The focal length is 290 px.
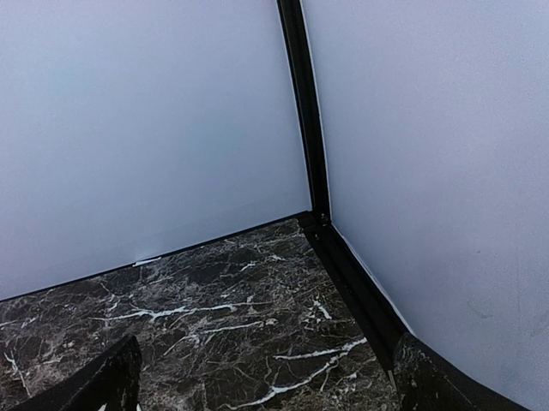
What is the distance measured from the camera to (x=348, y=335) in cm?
33.8

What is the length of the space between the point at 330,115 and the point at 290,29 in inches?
6.20

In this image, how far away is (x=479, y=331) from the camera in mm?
204

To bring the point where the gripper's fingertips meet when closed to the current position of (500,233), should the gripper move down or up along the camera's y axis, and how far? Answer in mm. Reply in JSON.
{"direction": "up", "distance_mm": 32}

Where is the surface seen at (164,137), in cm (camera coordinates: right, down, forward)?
(-17.6, -11.9, 47.8)

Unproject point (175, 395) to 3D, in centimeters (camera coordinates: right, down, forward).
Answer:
(-11.4, 23.7, 30.4)

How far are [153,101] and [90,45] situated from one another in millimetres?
151

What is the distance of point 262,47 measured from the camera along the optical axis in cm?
44.4

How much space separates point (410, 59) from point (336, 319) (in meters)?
0.318

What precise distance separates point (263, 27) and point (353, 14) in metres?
0.204

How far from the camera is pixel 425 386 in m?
0.070

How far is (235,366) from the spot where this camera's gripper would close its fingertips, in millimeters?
284

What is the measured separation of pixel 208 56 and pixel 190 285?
0.380 meters

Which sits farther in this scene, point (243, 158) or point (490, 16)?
point (243, 158)

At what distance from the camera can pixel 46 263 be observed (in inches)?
20.63

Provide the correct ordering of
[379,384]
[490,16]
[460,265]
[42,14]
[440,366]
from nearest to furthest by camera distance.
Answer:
[440,366], [490,16], [460,265], [379,384], [42,14]

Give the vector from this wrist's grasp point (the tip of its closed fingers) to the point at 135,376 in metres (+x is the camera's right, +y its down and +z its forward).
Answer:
(-0.048, 0.010, -0.006)

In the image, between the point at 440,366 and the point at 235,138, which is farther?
the point at 235,138

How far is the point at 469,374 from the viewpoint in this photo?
0.217 m

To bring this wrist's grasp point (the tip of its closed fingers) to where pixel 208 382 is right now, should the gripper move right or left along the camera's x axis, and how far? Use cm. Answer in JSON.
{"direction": "left", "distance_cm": 7.2}

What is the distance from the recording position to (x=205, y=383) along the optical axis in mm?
316

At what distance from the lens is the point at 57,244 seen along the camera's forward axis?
51.2cm

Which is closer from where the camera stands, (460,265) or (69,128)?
(460,265)

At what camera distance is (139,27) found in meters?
0.380

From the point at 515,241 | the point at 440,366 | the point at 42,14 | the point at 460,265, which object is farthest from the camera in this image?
the point at 42,14

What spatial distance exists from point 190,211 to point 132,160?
148 mm

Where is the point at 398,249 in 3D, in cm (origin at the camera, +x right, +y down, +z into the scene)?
(16.4, 5.4, 33.9)
